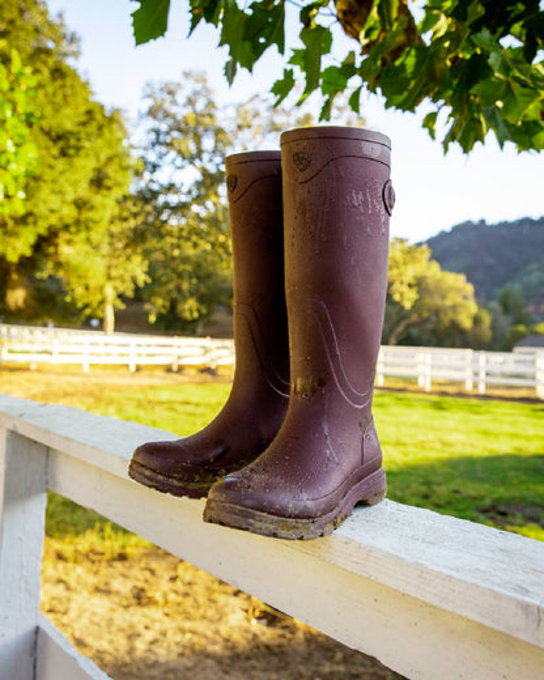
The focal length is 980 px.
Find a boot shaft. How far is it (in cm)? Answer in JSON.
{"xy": [336, 255], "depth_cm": 104.7}
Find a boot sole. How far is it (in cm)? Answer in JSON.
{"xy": [297, 525], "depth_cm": 94.1}
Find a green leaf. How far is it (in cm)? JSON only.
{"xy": [314, 54], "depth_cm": 140.9}
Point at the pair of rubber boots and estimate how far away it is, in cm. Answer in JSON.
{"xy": [294, 343], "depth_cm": 106.0}
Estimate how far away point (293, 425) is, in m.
1.036
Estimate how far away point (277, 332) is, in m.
1.168
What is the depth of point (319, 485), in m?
0.985
